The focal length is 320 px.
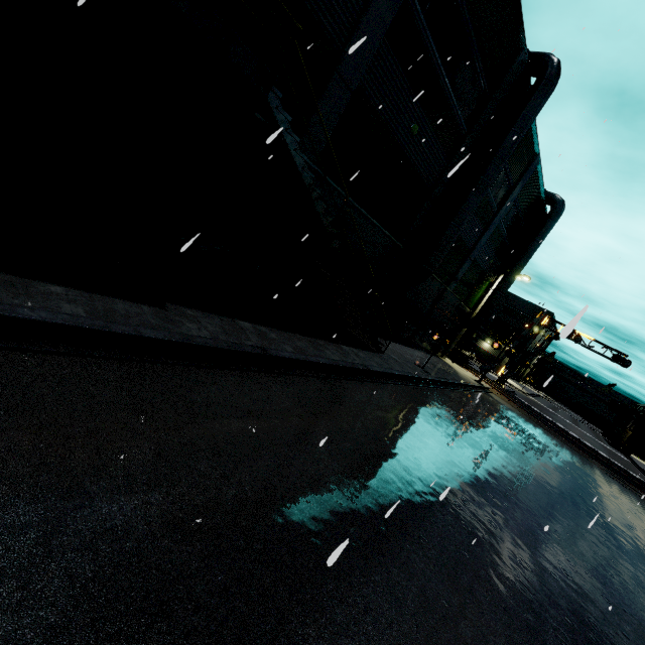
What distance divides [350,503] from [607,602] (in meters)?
6.29

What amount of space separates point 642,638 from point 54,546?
9.76 metres

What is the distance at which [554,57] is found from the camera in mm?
15008

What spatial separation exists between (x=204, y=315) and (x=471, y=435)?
10.6 metres

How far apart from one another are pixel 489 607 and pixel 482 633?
0.60 m

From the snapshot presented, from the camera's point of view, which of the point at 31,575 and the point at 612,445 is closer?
the point at 31,575

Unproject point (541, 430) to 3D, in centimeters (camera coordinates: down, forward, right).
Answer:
(815, 2425, 1648)

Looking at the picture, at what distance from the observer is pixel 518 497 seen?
359 inches

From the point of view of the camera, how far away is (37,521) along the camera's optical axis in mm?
2645

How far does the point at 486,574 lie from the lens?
5.21 metres

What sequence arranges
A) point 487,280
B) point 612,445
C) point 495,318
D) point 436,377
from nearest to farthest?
point 436,377, point 487,280, point 612,445, point 495,318

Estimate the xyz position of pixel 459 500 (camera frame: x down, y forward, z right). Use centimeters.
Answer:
(386, 700, 296)

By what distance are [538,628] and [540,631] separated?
4 cm

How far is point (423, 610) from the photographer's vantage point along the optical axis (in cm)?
393

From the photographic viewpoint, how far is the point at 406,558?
4.55m

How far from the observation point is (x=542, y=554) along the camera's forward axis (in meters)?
6.86

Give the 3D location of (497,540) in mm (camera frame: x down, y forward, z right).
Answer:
(4303, 6359, 3448)

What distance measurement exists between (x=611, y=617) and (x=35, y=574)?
9247 millimetres

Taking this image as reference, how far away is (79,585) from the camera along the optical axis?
2436mm

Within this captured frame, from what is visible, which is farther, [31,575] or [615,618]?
[615,618]

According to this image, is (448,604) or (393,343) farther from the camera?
(393,343)

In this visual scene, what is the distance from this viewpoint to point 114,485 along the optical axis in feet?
10.7

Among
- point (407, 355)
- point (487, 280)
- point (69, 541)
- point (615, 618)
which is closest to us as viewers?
point (69, 541)
